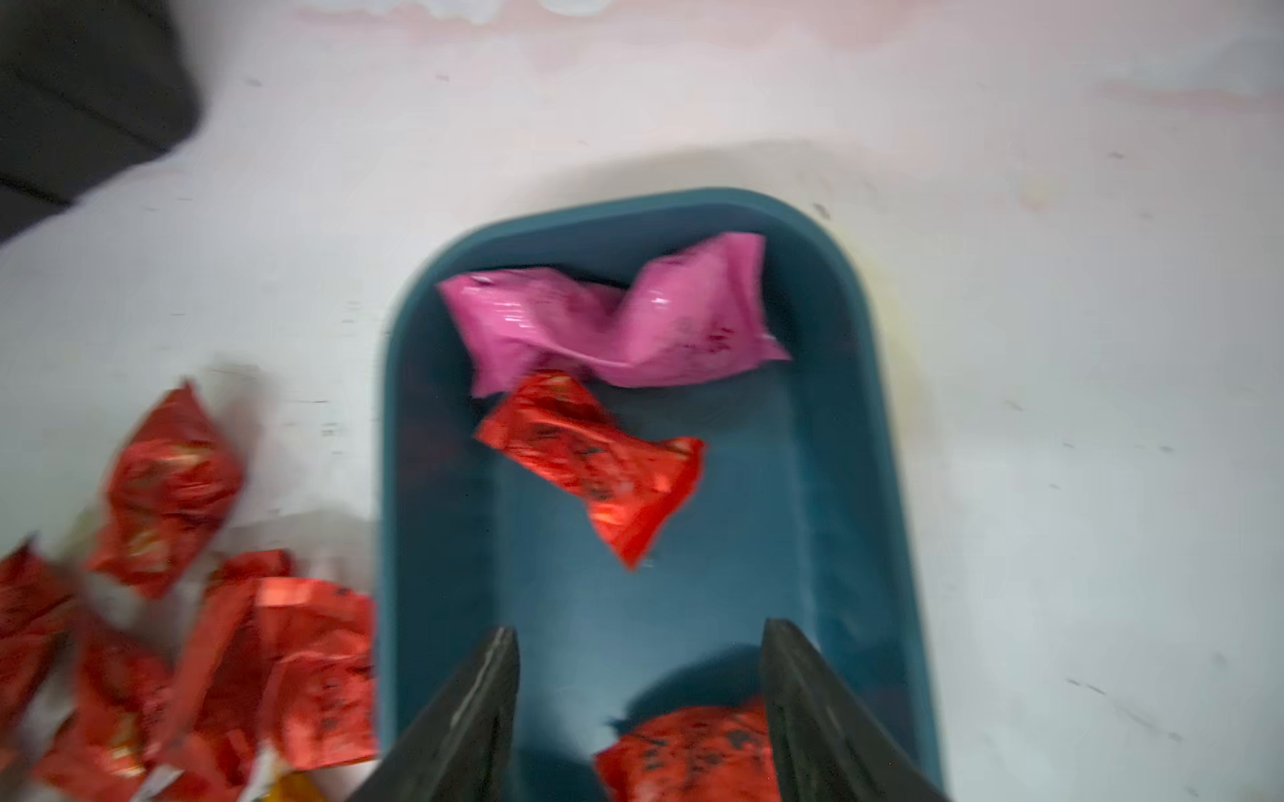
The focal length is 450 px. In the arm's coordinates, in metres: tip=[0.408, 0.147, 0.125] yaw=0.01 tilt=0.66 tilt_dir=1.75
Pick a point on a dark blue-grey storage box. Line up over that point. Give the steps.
Dark blue-grey storage box: pixel (782, 541)
Spot straight below the gripper: (668, 563)
Offset right in the image ≈ 0.051 m
Offset up in the image ≈ 0.009 m
Image right, in the arm's axes = (cos(yaw), sin(yaw)) = (cos(0.01), sin(0.01)) = (1.000, 0.010)
Image up, in the arm's axes = (-sin(yaw), cos(yaw)) = (-0.010, 1.000)
Move = offset right × image right + offset up × image up = 0.051 × (1.000, 0.010) + 0.009 × (-0.010, 1.000) = (0.051, 0.010) m
Target = tip + move = (0.408, 0.147) + (0.051, 0.010) = (0.459, 0.157) m
Distance to move = √(0.051² + 0.010²) = 0.052 m
Lined up already (within 0.02 m)? 0.052 ≥ 0.02, so no
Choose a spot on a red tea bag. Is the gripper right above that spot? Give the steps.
Red tea bag: pixel (550, 424)
Spot straight below the gripper: (668, 563)
Offset right in the image ≈ -0.046 m
Offset up in the image ≈ 0.054 m
Image right, in the arm's axes = (cos(yaw), sin(yaw)) = (cos(0.01), sin(0.01)) = (1.000, 0.010)
Image up, in the arm's axes = (-sin(yaw), cos(yaw)) = (-0.010, 1.000)
Move = offset right × image right + offset up × image up = -0.046 × (1.000, 0.010) + 0.054 × (-0.010, 1.000) = (-0.047, 0.054) m
Target = tip + move = (0.408, 0.147) + (-0.047, 0.054) = (0.361, 0.201) m
Distance to move = √((-0.047)² + 0.054²) = 0.072 m
Lined up (within 0.02 m)? 0.072 ≥ 0.02, so no
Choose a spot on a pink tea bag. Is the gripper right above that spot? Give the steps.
Pink tea bag: pixel (675, 332)
Spot straight below the gripper: (668, 563)
Offset right in the image ≈ 0.006 m
Offset up in the image ≈ 0.084 m
Image right, in the arm's axes = (cos(yaw), sin(yaw)) = (cos(0.01), sin(0.01)) = (1.000, 0.010)
Image up, in the arm's axes = (-sin(yaw), cos(yaw)) = (-0.010, 1.000)
Move = offset right × image right + offset up × image up = 0.006 × (1.000, 0.010) + 0.084 × (-0.010, 1.000) = (0.005, 0.084) m
Target = tip + move = (0.408, 0.147) + (0.005, 0.084) = (0.413, 0.231) m
Distance to move = √(0.005² + 0.084²) = 0.084 m
Lined up (within 0.02 m)? 0.084 ≥ 0.02, so no
